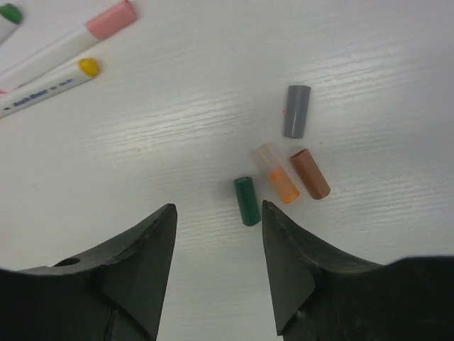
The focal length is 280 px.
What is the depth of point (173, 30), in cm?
17.4
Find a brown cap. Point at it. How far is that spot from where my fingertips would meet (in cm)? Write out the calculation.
Where the fingertips would meet: at (218, 208), depth ≈ 14.9 cm
Brown cap: at (303, 163), depth ≈ 16.6 cm
Forward = object depth − fingertip depth = 16.6 − 14.9 = 1.7 cm
Right of the fingertips ≈ 5.0 cm
Down from the fingertips ≈ -2.5 cm
Total distance = √(forward² + right² + down²) = √(1.7² + 5.0² + (-2.5)²) = 5.8 cm
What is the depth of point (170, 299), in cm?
21.5
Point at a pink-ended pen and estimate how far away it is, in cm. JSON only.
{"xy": [96, 30], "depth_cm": 17.5}
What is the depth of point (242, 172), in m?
0.18
